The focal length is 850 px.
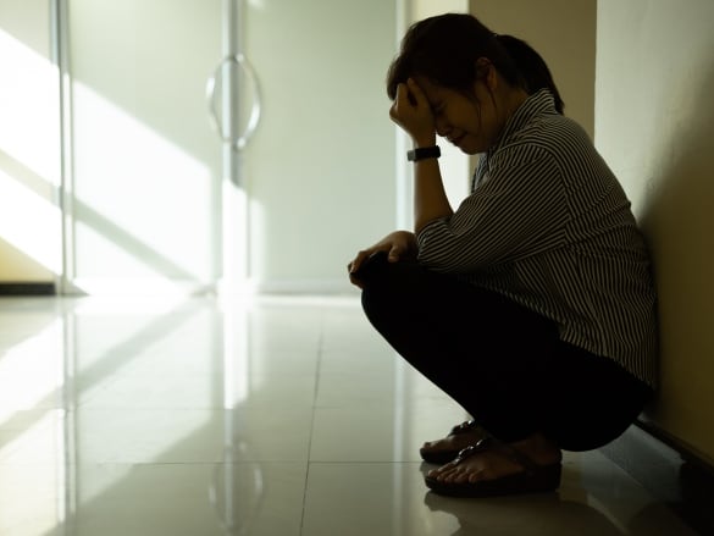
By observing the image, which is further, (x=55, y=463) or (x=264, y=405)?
(x=264, y=405)

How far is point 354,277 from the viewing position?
4.85 feet

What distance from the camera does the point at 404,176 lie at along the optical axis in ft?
16.5

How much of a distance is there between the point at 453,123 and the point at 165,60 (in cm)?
393

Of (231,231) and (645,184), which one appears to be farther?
(231,231)

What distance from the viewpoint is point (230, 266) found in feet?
16.6

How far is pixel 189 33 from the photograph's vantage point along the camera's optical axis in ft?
16.3

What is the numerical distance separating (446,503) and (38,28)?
440 centimetres

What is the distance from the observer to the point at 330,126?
16.6 ft

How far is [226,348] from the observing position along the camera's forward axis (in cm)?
296

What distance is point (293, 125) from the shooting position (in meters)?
5.04

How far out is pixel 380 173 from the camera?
510 cm

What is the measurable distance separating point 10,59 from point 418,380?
3618 millimetres

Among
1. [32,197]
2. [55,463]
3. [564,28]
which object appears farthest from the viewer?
[32,197]

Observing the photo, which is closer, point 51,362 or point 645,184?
point 645,184

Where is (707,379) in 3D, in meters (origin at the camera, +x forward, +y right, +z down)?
(1.17, 0.48, 0.15)

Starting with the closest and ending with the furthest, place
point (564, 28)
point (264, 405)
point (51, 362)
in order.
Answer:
point (264, 405) → point (51, 362) → point (564, 28)

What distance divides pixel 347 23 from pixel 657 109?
3865mm

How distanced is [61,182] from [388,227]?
194 centimetres

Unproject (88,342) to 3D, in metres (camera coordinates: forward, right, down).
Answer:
(3.10, -0.98, 0.27)

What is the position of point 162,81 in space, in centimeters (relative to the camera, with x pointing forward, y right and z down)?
(497, -114, -110)

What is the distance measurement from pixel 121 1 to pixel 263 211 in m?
1.46

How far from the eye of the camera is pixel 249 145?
5.04 m
